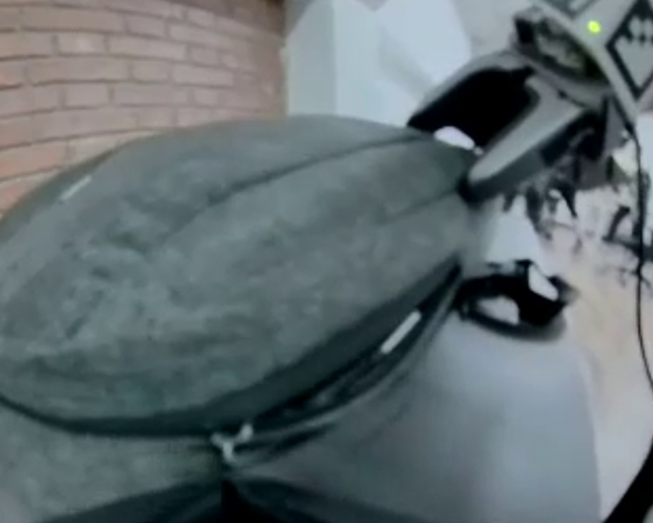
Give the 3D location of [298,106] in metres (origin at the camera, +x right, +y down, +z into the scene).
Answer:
(-0.081, -0.575, 1.168)

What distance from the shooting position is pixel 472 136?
28.0 cm

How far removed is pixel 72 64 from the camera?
48.9 cm

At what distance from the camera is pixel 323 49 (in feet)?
3.508

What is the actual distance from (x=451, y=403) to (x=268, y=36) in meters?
1.233

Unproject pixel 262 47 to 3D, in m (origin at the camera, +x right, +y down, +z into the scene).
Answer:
(-0.172, -0.733, 1.006)

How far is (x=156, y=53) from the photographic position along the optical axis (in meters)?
0.669

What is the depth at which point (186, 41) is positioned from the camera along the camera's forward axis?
73.8 cm

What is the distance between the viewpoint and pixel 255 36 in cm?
97.1

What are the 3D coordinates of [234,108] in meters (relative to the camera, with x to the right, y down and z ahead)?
(-0.259, -0.486, 0.947)

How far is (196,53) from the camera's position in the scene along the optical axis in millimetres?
776

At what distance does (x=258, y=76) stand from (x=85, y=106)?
0.615 meters

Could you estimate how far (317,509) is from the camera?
7.2 centimetres

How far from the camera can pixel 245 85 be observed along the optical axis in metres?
0.968
